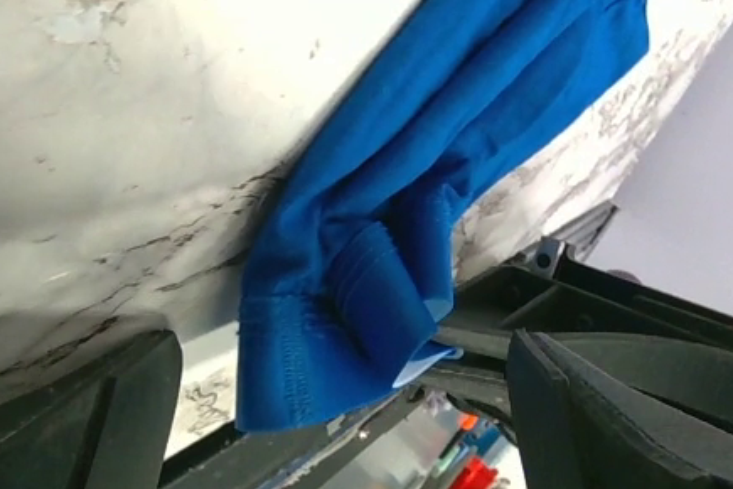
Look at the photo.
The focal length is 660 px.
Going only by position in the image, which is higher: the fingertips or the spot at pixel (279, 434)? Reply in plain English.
In the image, the fingertips appear higher than the spot at pixel (279, 434).

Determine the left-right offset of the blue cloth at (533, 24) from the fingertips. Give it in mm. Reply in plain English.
The lateral shift required before the jaws line up with the blue cloth at (533, 24) is 47 mm to the right.

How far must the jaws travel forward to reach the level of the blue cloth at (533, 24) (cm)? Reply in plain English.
The forward distance from the fingertips along the gripper's axis to the blue cloth at (533, 24) is 6.5 cm.

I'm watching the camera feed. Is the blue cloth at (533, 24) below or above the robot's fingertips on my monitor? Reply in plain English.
In the camera image, the blue cloth at (533, 24) is above the robot's fingertips.

